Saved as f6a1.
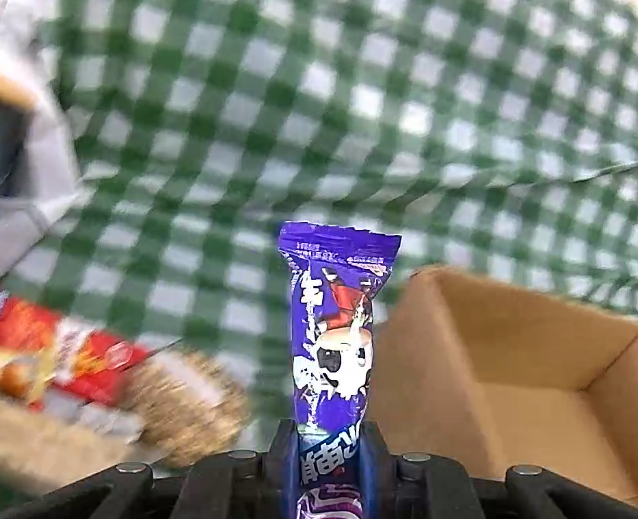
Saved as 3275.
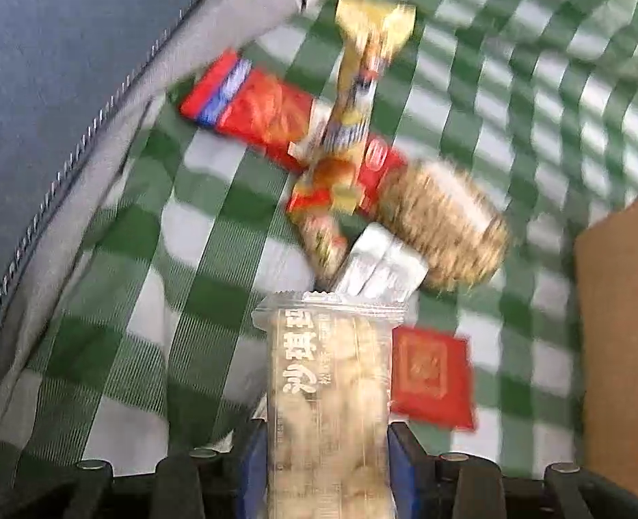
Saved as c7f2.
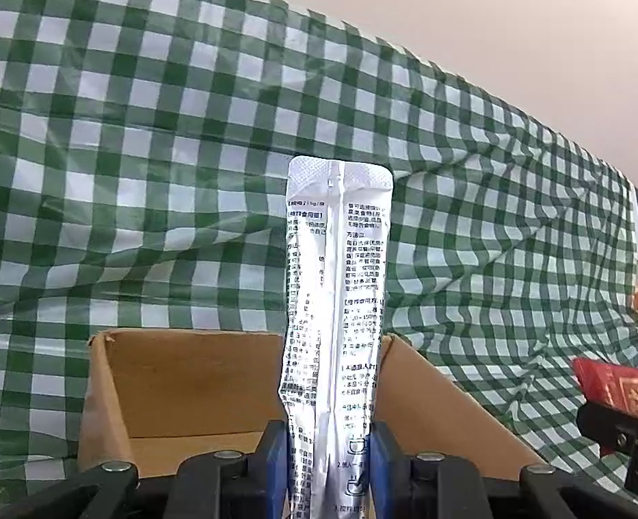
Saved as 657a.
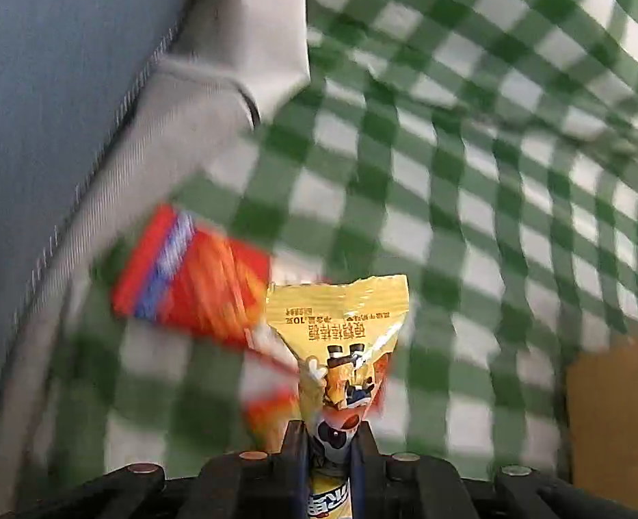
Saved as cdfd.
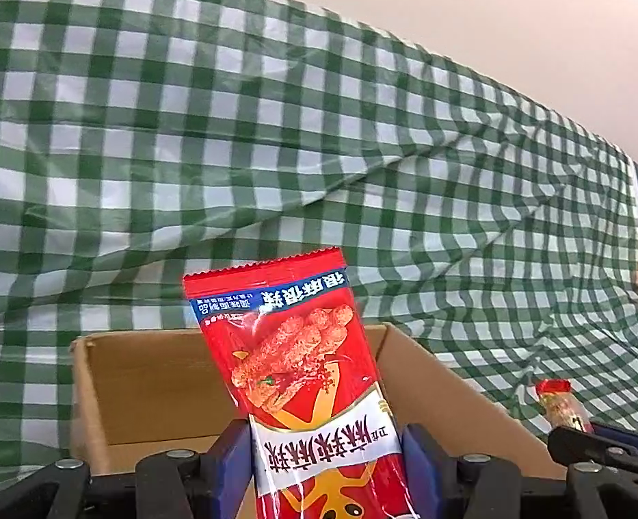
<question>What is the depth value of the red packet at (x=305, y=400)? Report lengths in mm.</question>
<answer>Roughly 152 mm.</answer>
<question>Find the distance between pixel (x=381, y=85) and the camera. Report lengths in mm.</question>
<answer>Depth: 712 mm.</answer>
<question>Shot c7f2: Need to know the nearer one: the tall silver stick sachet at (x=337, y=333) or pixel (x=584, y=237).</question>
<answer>That would be the tall silver stick sachet at (x=337, y=333).</answer>
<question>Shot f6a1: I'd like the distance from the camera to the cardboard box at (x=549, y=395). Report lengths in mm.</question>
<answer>About 451 mm.</answer>
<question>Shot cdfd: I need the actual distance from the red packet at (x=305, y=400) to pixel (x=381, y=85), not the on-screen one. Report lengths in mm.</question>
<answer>That's roughly 642 mm.</answer>
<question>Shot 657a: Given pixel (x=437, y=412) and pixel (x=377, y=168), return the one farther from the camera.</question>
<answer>Pixel (x=377, y=168) lies farther out.</answer>
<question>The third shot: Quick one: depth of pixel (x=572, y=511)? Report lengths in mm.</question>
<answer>Roughly 76 mm from the viewpoint.</answer>
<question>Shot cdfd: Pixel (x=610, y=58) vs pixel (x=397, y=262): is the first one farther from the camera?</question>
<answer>yes</answer>
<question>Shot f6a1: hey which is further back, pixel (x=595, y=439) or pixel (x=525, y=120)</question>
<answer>Pixel (x=525, y=120), it's more distant.</answer>
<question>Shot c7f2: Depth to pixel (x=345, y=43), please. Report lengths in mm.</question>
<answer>About 677 mm.</answer>
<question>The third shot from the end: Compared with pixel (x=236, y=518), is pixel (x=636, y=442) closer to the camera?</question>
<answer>no</answer>
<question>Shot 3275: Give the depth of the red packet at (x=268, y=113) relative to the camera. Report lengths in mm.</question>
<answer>Looks like 298 mm.</answer>
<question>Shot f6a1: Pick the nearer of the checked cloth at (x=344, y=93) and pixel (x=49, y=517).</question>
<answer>Closer: pixel (x=49, y=517)</answer>
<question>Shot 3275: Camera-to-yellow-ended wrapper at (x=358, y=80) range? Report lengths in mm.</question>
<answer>I'd say 243 mm.</answer>
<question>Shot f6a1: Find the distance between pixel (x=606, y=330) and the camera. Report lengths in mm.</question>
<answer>The camera is 418 mm from pixel (x=606, y=330).</answer>
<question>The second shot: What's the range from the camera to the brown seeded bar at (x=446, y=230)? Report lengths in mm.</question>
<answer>The camera is 288 mm from the brown seeded bar at (x=446, y=230).</answer>
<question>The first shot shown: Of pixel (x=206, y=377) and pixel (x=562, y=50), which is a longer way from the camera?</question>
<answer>I think pixel (x=562, y=50).</answer>
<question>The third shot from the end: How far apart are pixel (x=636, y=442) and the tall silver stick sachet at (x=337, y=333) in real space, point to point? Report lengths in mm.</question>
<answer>Straight line: 124 mm.</answer>
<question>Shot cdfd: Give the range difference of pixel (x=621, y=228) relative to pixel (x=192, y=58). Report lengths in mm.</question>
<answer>Approximately 584 mm.</answer>
